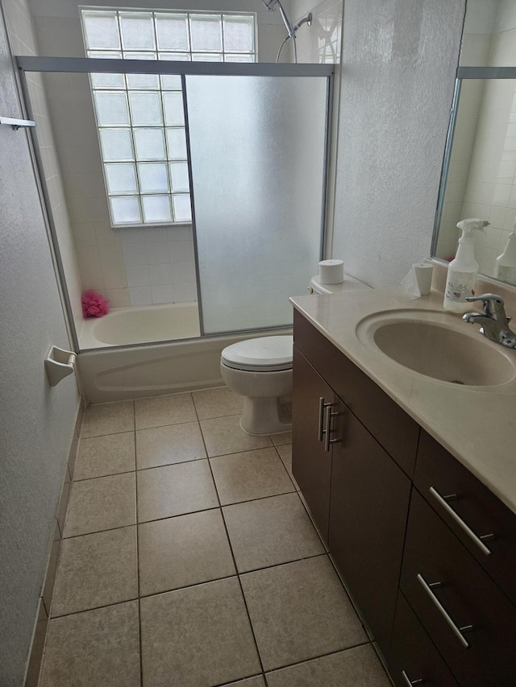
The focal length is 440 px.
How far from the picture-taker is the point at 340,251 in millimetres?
2504

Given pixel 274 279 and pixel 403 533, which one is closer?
pixel 403 533

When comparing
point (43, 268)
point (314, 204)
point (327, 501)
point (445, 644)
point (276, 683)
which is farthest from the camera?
point (314, 204)

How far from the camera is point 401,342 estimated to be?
4.59 feet

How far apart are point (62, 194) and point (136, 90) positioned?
90 cm

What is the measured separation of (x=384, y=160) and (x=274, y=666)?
1.95 m

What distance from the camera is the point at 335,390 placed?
1.33m

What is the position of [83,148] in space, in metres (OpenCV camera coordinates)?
(-1.19, -1.33, 3.00)

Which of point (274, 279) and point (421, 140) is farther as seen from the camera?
point (274, 279)

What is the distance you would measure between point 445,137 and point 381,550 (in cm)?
137

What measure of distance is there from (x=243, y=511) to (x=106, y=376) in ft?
4.26

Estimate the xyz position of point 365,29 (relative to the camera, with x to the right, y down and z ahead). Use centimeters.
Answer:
(48, -141, 196)

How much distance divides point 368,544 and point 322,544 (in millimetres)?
507

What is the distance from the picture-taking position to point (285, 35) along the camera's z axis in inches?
119

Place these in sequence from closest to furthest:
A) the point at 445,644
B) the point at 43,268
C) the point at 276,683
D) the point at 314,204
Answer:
1. the point at 445,644
2. the point at 276,683
3. the point at 43,268
4. the point at 314,204

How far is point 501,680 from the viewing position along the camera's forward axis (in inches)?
29.2

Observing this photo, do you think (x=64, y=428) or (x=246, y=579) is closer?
(x=246, y=579)

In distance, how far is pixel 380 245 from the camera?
206cm

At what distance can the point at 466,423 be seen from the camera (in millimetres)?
857

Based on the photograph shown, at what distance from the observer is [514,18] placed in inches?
48.0

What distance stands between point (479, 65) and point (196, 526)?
6.24 ft

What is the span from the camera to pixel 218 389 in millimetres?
2830

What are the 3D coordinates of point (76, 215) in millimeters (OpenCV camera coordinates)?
(-1292, -911, 3113)
